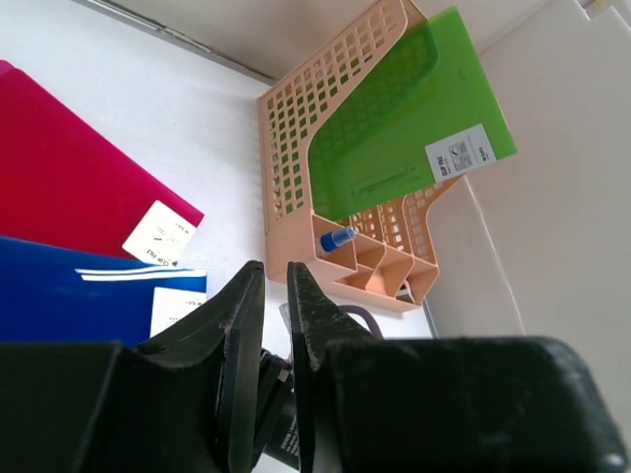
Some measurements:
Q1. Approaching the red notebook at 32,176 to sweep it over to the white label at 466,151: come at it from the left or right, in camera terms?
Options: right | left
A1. left

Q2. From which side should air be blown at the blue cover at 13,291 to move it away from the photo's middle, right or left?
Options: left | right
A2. right

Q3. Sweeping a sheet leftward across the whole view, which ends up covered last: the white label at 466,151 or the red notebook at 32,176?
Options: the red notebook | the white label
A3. the red notebook

